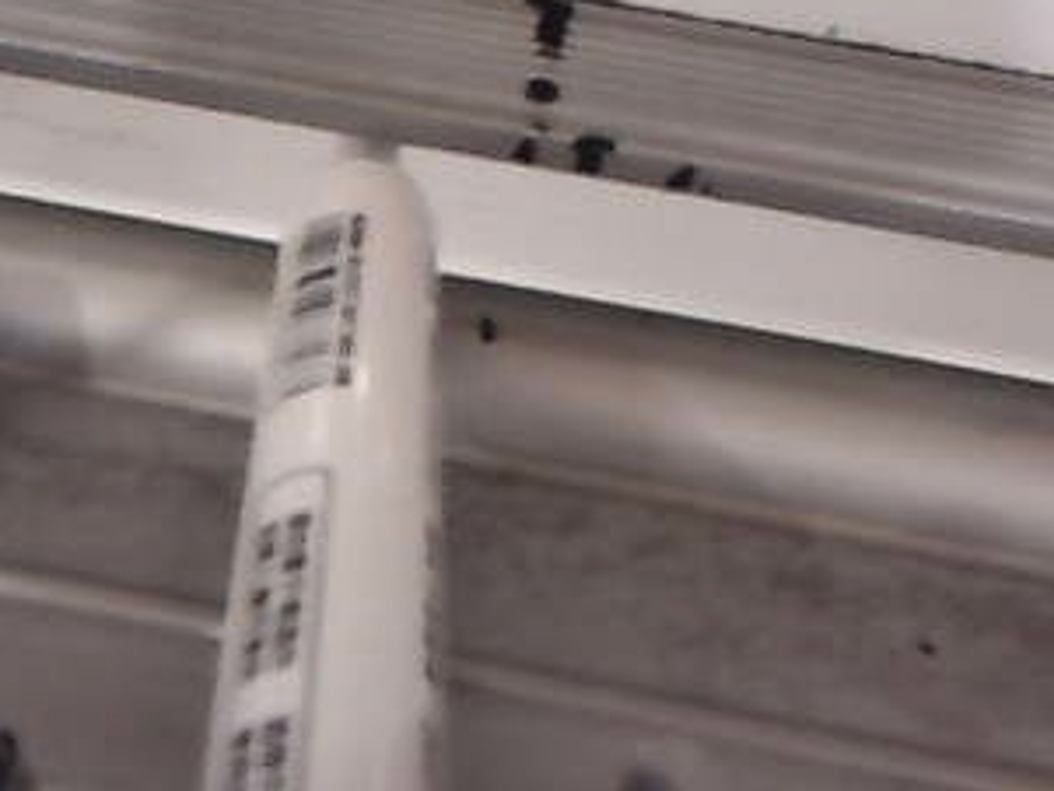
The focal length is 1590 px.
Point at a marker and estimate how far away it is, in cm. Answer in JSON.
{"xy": [316, 635], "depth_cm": 10.3}
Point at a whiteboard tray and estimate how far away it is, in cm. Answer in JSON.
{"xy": [1003, 526], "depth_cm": 14.9}
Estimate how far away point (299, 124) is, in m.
0.153
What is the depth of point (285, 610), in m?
0.106
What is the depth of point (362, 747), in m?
0.097
